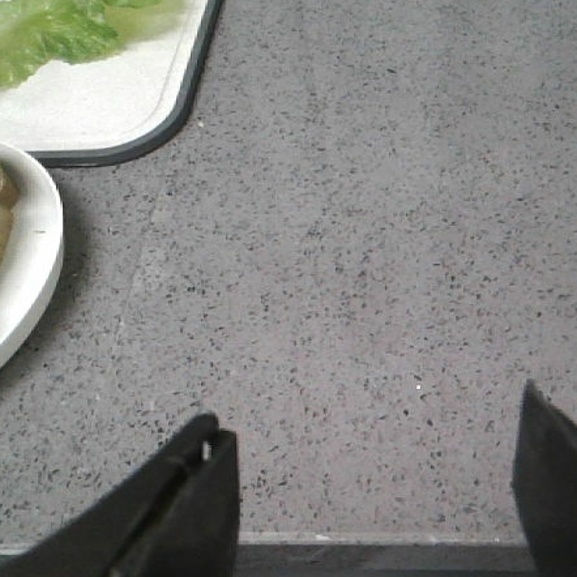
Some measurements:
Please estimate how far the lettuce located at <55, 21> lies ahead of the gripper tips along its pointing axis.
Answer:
~33.5 cm
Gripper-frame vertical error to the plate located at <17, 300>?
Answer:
down 3.9 cm
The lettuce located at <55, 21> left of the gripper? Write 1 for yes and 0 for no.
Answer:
1
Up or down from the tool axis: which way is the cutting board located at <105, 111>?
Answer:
up
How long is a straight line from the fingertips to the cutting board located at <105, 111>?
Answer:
~32.1 cm
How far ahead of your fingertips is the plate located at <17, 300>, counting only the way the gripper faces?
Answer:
~16.8 cm
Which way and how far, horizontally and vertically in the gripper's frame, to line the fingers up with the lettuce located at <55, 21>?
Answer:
left 19.5 cm, up 8.0 cm
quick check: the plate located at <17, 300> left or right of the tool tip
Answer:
left
